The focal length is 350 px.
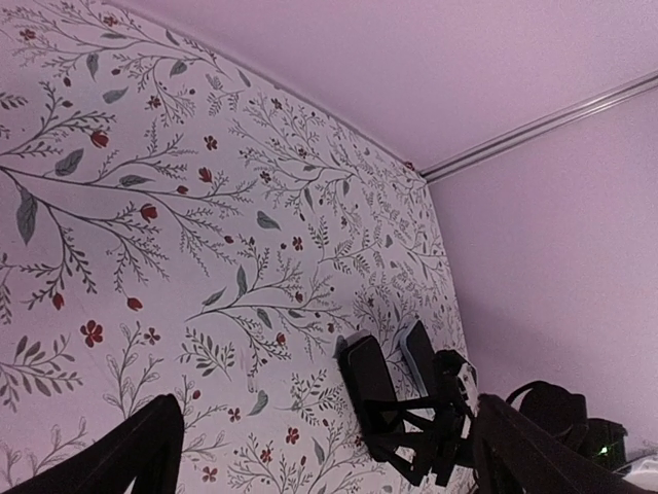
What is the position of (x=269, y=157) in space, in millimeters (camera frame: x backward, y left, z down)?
(-392, 64, -97)

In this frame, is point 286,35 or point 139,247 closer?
point 139,247

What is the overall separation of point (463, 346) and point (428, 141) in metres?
0.450

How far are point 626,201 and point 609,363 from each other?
1.140 feet

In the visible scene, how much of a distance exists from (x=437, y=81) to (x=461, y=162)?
31.5cm

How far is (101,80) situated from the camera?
0.793 feet

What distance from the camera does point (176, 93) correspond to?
0.307m

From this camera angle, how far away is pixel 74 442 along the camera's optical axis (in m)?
0.155

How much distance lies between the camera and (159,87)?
29.3 cm

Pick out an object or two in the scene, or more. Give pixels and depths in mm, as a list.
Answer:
- phone (366,382): 383 mm

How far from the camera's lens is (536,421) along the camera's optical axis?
24.5cm

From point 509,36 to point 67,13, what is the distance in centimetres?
58.1

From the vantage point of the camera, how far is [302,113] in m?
0.478

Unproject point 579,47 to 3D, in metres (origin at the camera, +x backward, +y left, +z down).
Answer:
(-0.446, -0.453, -0.347)

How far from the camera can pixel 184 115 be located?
0.309m

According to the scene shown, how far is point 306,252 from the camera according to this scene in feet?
1.284

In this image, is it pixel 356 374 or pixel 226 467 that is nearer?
pixel 226 467

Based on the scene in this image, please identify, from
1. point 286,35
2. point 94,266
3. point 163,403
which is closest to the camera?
point 163,403
